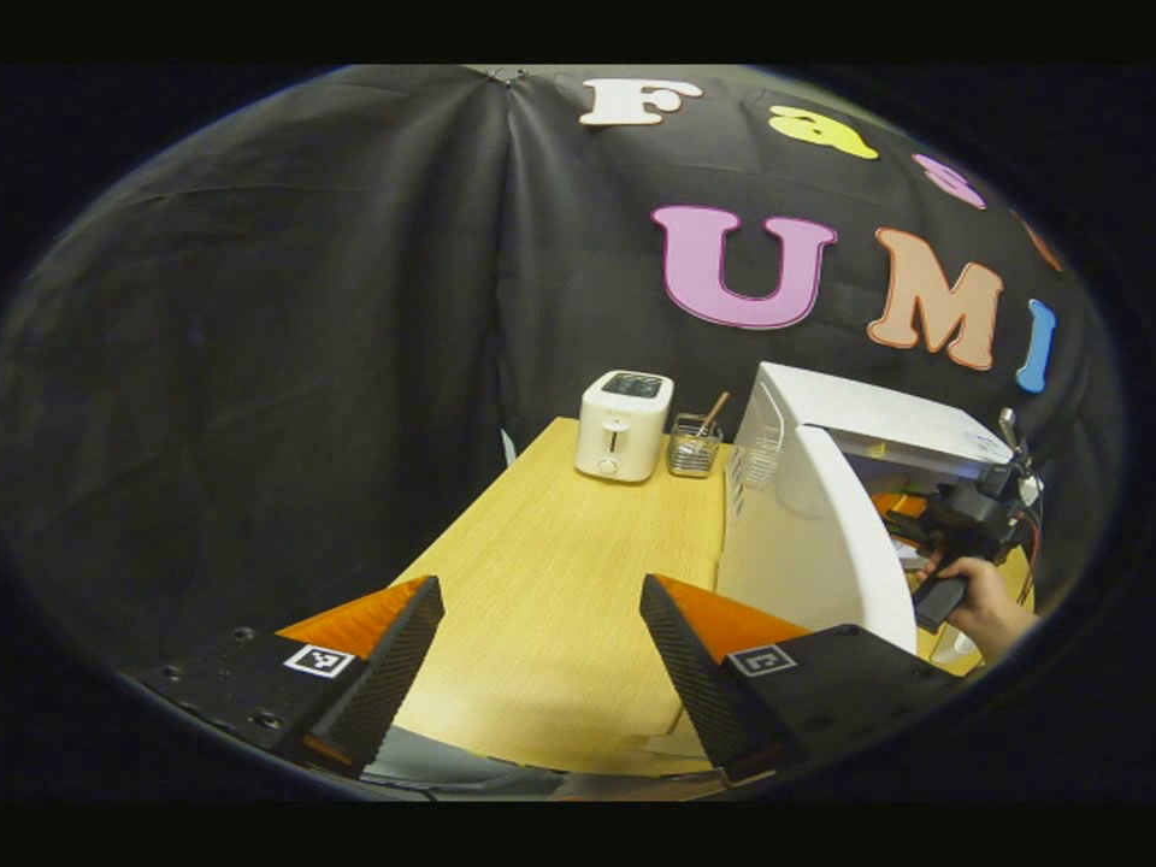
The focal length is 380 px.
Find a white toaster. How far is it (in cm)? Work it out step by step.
Location: (626, 401)
Endpoints: (579, 416), (662, 432)
Apparent span = sqrt((662 - 579)**2 + (432 - 416)**2) = 85 px
Actual span ~ 12.3 cm
Distance = focal length * actual span / apparent span = 380 * 12.3 / 85 = 55.0 cm
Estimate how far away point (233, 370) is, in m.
0.337
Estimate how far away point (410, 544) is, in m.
0.688
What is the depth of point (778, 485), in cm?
30.8
